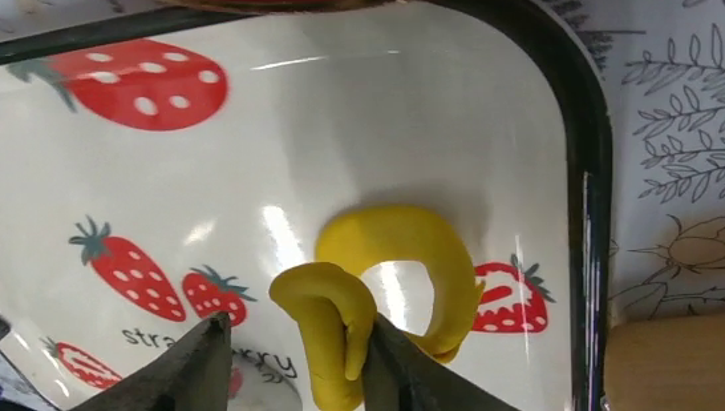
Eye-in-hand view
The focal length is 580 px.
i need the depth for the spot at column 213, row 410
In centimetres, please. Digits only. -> 11.4
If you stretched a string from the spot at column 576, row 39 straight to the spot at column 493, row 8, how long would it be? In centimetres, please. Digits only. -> 1.9
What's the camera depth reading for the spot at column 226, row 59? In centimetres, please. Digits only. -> 16.3
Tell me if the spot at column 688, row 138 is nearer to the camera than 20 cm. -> yes
